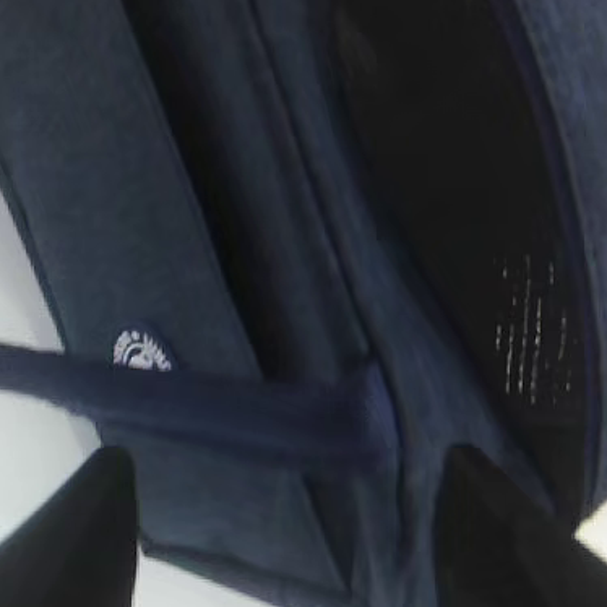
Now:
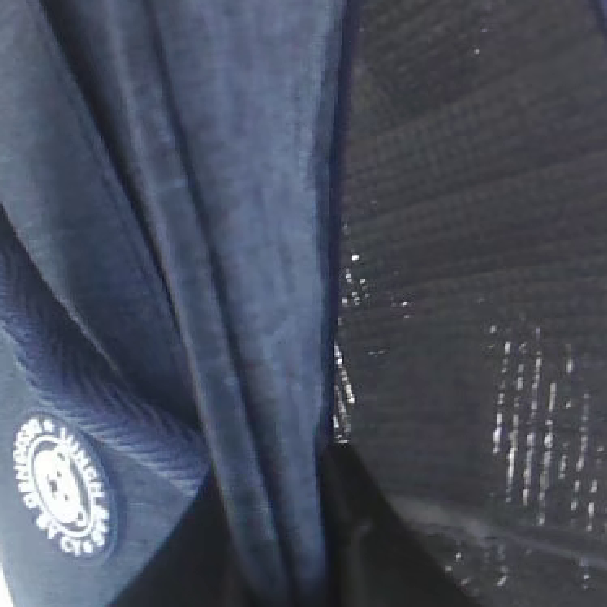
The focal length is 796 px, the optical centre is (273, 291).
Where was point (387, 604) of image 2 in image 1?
on the gripper
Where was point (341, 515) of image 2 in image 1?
on the gripper
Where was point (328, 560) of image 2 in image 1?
on the gripper
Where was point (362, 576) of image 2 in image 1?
on the gripper
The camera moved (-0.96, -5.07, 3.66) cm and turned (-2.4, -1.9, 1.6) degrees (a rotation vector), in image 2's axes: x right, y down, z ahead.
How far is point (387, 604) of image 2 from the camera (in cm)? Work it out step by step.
Match in image 1: it moves with the camera, so can't triangulate
Depth by eye ≈ 7.7 cm
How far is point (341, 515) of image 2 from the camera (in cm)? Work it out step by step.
Match in image 1: it moves with the camera, so can't triangulate
Depth by eye ≈ 9.4 cm
